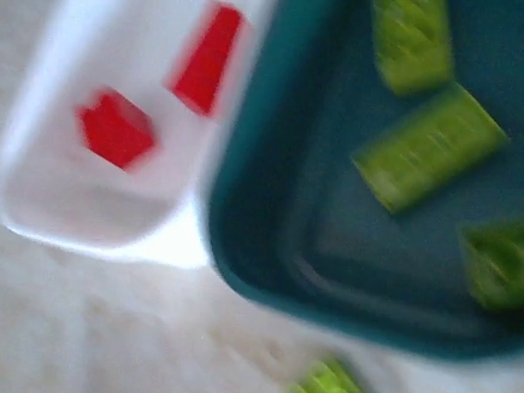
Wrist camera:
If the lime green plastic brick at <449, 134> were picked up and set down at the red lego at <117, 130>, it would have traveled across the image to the left.
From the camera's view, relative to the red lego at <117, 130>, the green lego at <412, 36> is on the right.
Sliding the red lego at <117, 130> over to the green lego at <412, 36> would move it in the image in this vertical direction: up.
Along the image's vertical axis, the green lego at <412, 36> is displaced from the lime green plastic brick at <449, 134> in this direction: up.
